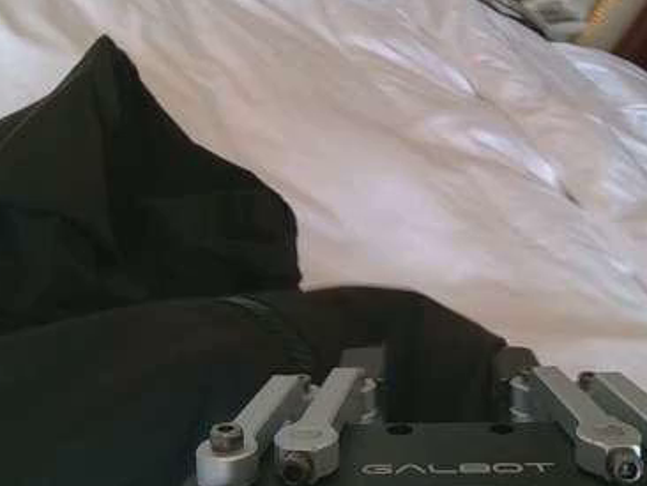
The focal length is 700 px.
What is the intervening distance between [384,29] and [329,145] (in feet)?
1.922

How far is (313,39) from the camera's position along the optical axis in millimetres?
998

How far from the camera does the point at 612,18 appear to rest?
2291 mm

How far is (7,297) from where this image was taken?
323mm

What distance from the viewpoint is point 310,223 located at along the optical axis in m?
0.603

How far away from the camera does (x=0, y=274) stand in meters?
0.327

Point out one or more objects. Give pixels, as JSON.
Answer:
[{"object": "fabric", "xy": [62, 356]}]

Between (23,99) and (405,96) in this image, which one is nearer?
(23,99)

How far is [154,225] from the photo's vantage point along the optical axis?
1.325ft

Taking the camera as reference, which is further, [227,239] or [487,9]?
[487,9]

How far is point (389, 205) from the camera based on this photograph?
26.86 inches

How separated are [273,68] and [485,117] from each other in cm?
37.3

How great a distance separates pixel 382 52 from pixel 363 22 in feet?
0.329

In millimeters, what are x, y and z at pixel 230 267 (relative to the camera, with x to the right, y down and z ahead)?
(-51, 13, 401)

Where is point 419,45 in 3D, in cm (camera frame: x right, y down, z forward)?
(17.4, -35.6, 122.4)

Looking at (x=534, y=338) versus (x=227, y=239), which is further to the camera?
(x=534, y=338)

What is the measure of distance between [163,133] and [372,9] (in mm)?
964

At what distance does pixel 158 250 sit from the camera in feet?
1.297
